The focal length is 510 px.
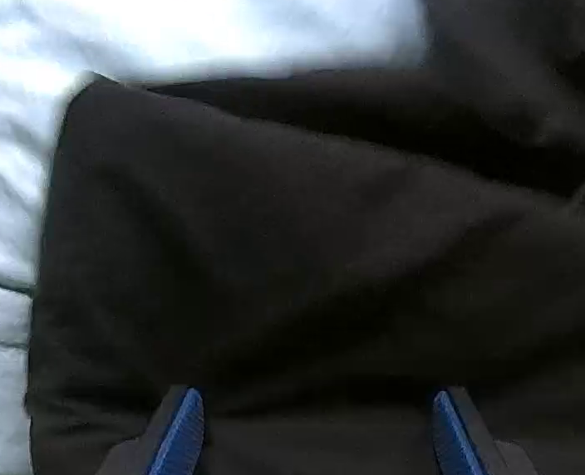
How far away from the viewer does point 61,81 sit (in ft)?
0.607

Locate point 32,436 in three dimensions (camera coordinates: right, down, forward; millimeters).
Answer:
(-80, 60, 135)

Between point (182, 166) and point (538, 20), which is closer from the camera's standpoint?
point (182, 166)

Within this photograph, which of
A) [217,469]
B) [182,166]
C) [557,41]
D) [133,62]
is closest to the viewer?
[217,469]

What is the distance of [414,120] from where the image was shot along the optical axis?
0.489 ft

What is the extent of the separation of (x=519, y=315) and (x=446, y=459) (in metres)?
0.041

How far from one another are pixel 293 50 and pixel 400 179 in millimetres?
97

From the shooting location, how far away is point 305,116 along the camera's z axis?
154mm

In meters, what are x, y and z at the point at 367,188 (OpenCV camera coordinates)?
(0.018, -0.012, 0.126)

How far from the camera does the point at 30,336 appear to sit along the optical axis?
14.4cm

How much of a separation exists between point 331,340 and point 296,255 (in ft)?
0.075

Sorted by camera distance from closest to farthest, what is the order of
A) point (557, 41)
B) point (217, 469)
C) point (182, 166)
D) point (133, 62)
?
point (217, 469) < point (182, 166) < point (557, 41) < point (133, 62)

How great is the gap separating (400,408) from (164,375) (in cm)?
6.2

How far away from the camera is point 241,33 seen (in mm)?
199

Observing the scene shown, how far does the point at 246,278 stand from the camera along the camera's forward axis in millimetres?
128

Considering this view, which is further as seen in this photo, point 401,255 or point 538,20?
point 538,20

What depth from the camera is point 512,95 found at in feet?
0.494

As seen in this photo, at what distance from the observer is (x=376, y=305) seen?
0.396 ft

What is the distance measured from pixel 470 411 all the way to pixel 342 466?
3.4cm

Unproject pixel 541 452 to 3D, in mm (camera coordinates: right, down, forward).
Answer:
(62, 54, 109)

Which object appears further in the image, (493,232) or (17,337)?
(17,337)

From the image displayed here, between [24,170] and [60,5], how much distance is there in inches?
3.26

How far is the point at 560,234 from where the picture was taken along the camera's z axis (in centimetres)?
11.5
